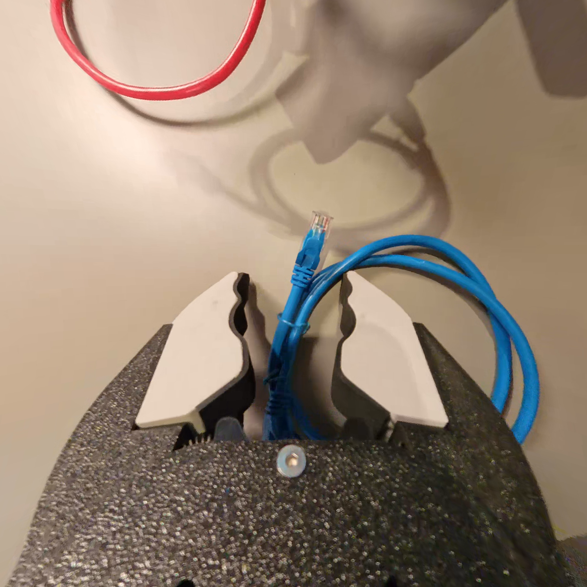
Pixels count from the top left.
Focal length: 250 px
the point at (139, 10) z-depth: 15 cm
the point at (289, 166) observed depth: 15 cm
the point at (256, 380) observed depth: 15 cm
the point at (286, 141) camera depth: 15 cm
